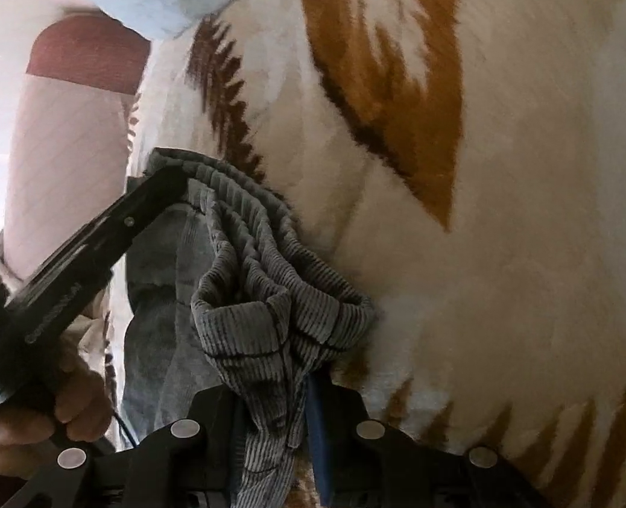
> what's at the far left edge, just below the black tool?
a person's hand
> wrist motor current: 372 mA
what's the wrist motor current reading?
372 mA
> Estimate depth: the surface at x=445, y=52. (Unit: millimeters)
The camera is separated from the surface at x=445, y=52 by 91 mm.
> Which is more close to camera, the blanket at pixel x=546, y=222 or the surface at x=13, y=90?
Out of the blanket at pixel x=546, y=222 and the surface at x=13, y=90, closest to the camera is the blanket at pixel x=546, y=222.
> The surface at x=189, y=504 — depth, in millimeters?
The surface at x=189, y=504 is at a depth of 61 mm.
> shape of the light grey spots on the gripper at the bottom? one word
Round
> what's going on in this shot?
A black gripper is holding dark grey ribbed fabric, apparently a garment, over a cream and brown patterned blanket while a hand holds another black tool at the left.
